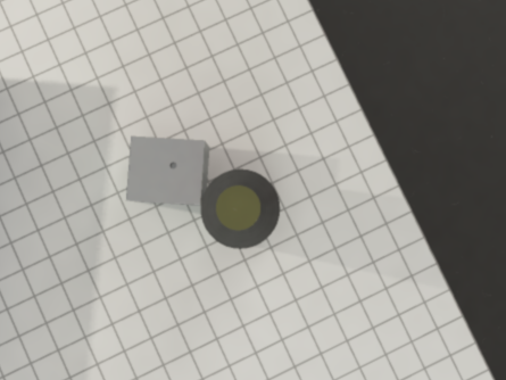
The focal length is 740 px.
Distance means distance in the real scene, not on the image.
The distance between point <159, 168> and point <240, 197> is 14 cm.
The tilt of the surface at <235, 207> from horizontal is 0°.
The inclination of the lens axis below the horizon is 88°.
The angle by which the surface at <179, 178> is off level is 0°.
